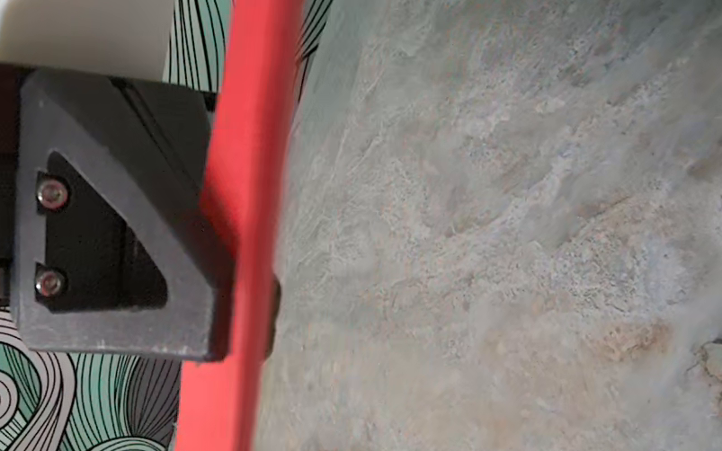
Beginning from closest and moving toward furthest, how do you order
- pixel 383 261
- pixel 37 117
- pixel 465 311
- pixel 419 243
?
1. pixel 37 117
2. pixel 465 311
3. pixel 419 243
4. pixel 383 261

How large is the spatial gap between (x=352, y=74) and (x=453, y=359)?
0.907 feet

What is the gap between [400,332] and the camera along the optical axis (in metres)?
0.37

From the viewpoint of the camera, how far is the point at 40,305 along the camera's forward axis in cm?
13.0

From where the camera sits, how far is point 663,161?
0.27m

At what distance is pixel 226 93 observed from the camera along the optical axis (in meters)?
0.10

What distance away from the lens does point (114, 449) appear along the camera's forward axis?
721 mm

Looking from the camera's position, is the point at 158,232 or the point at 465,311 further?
the point at 465,311

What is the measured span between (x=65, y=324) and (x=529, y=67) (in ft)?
0.91

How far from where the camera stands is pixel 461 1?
1.373 feet

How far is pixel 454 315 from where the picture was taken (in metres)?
0.34

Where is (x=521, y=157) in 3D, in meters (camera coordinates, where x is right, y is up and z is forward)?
(0.072, 0.028, 0.333)

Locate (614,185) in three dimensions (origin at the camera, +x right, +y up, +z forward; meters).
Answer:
(0.096, 0.012, 0.282)

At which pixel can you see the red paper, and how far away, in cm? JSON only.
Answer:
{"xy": [243, 243], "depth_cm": 9.7}

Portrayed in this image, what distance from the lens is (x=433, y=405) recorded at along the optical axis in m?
0.33

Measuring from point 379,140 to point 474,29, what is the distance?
94 millimetres

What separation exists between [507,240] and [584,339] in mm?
67

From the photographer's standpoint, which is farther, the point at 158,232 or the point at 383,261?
the point at 383,261
